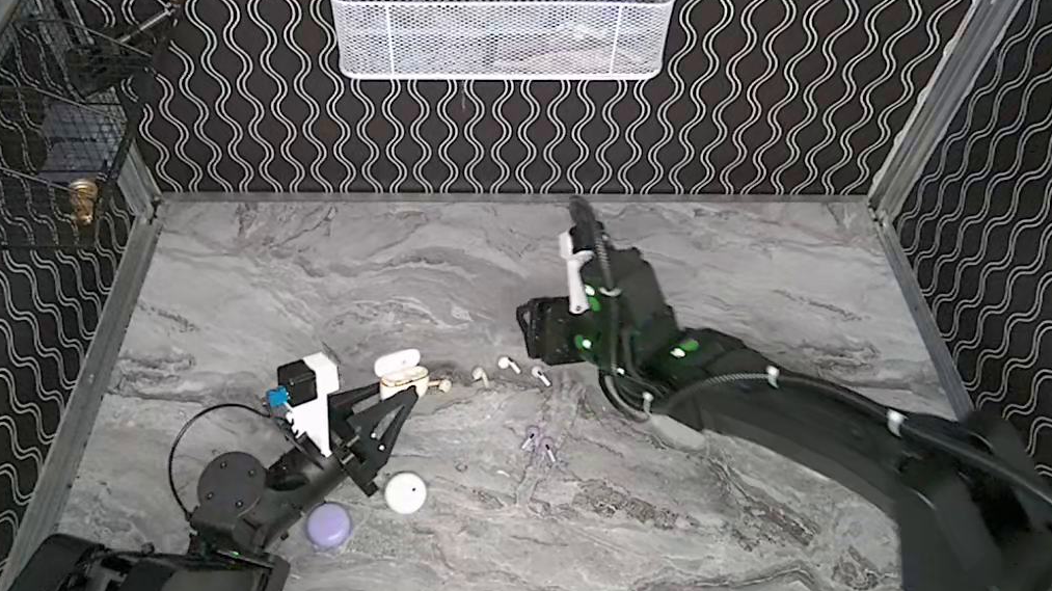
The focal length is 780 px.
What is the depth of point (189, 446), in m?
0.965
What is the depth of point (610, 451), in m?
0.957
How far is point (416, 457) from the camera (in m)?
0.957
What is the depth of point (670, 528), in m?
0.903
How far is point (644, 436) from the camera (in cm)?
97.4
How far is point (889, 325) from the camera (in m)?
1.089
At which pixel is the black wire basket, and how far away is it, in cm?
(32, 130), 94.8 cm
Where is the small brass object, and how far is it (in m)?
(83, 192), 0.828 m
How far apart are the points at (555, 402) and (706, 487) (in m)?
0.210
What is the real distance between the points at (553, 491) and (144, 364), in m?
0.566
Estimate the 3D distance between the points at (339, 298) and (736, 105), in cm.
64.2
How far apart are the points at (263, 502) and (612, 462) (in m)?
0.465
